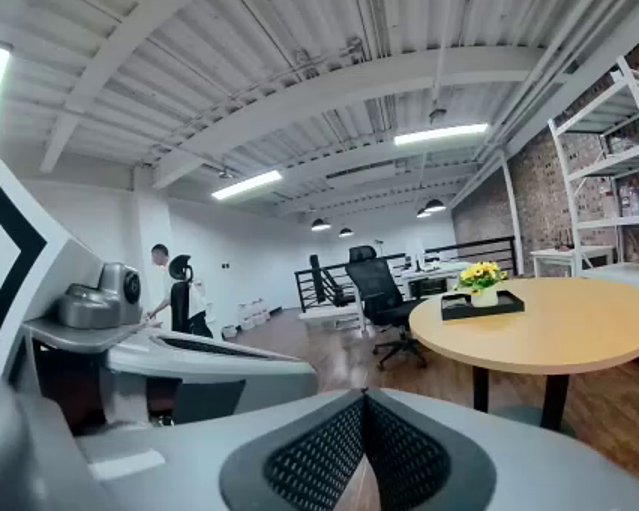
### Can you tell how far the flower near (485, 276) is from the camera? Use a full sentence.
The flower near (485, 276) appears at a camera distance of 69 centimetres.

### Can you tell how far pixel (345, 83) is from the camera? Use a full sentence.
Pixel (345, 83) appears at a camera distance of 203 centimetres.

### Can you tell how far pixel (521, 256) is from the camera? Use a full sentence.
Pixel (521, 256) appears at a camera distance of 305 centimetres.

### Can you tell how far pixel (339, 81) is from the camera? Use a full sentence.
Pixel (339, 81) appears at a camera distance of 205 centimetres.

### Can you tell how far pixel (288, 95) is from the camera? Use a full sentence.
Pixel (288, 95) appears at a camera distance of 225 centimetres.

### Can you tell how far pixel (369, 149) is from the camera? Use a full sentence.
Pixel (369, 149) appears at a camera distance of 382 centimetres.

